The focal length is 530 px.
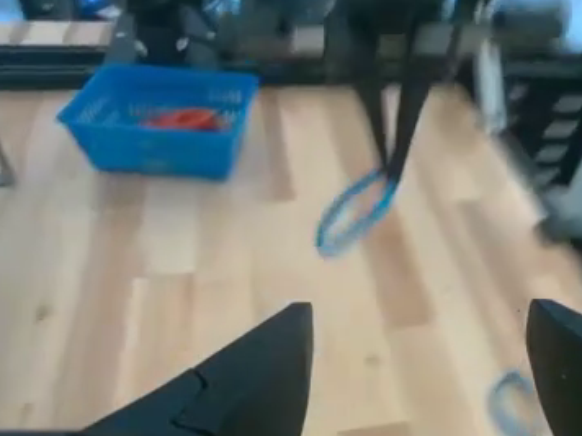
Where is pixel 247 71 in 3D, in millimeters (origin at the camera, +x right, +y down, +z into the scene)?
(-48, -174, 650)

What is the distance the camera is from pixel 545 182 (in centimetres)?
77.9

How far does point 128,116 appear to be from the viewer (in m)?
0.585

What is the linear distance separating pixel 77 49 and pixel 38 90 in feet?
0.248

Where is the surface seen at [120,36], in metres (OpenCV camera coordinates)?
(-0.204, -0.221, 0.693)

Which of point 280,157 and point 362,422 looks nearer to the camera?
point 362,422

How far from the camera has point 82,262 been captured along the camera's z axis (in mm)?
439

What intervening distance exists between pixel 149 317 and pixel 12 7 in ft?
9.344

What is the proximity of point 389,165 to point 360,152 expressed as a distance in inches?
10.23

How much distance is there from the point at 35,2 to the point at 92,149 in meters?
2.232

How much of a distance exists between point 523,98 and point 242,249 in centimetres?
46.7

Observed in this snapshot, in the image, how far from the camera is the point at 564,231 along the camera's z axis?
451mm

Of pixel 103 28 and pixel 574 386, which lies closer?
pixel 574 386

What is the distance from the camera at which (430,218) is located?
47.8 cm

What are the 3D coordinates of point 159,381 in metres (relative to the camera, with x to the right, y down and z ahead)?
(-0.083, 0.106, 0.356)

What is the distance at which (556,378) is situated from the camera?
86 millimetres

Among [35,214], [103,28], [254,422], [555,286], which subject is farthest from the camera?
[103,28]

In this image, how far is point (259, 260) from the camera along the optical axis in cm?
43.9

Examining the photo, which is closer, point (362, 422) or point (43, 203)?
point (362, 422)

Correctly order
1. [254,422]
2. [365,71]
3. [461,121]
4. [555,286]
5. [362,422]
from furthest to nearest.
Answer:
[461,121] > [555,286] > [362,422] > [365,71] > [254,422]

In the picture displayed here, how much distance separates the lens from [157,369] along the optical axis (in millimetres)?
363

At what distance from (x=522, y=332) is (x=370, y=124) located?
8.16 inches

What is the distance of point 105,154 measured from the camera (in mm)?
509
